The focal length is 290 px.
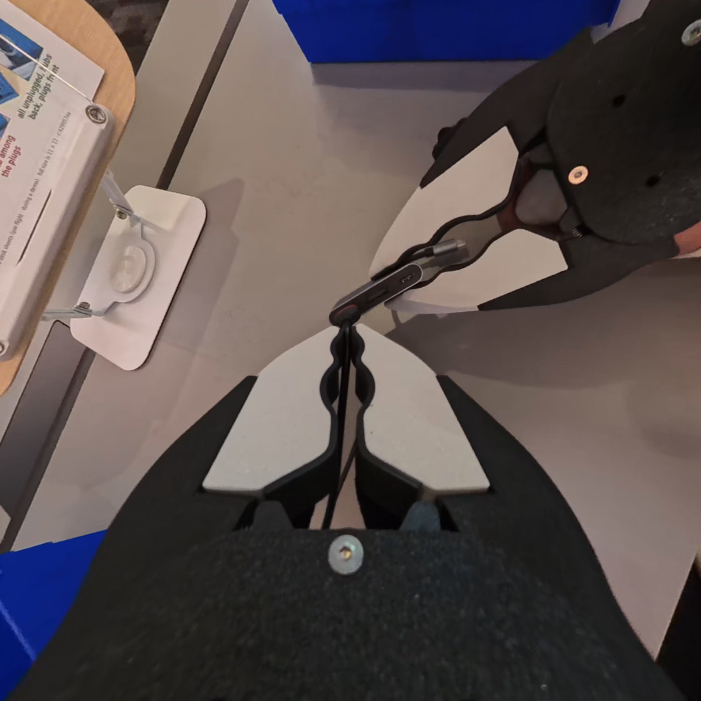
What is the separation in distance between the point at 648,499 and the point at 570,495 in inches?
1.61

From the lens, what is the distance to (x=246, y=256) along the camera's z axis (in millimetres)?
324

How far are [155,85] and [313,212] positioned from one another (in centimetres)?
37.8

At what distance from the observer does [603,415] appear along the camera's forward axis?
19.5cm

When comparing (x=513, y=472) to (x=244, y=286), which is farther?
(x=244, y=286)

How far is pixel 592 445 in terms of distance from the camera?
19.5 cm

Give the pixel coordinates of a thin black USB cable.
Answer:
(343,398)

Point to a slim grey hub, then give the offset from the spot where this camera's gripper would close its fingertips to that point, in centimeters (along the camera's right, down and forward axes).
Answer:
(394, 282), offset (2.5, -2.7, 1.4)

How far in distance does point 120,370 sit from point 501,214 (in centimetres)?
43.0

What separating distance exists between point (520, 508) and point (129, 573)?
73mm

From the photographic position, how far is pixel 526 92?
116mm

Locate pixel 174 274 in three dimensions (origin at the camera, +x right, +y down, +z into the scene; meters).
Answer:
(-0.211, -0.091, 0.352)

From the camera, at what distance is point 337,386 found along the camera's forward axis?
0.103 metres

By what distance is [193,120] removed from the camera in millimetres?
393

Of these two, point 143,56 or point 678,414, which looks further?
point 143,56

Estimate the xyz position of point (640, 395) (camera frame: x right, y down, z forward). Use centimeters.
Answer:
(18.8, 2.9, 19.0)

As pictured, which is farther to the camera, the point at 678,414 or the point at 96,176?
the point at 96,176

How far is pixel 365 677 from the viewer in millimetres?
38

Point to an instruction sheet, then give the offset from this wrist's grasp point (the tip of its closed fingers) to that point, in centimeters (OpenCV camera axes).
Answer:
(38, 171), offset (-23.5, -12.6, 7.9)

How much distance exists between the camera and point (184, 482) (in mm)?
64
